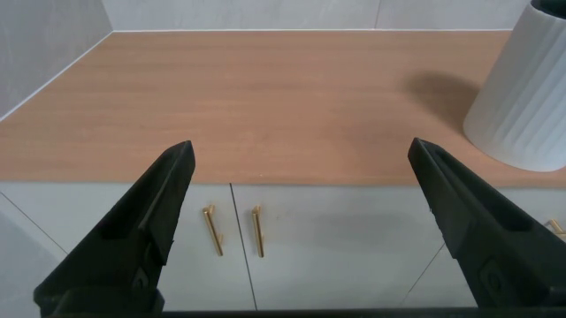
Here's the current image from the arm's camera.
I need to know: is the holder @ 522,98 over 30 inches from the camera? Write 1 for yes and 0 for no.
0

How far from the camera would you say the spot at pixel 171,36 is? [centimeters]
84 centimeters

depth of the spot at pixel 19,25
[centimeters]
58 centimeters

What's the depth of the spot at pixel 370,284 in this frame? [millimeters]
774 millimeters

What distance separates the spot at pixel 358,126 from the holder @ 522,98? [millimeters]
228 millimeters

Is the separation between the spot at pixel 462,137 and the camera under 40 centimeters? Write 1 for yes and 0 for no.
0

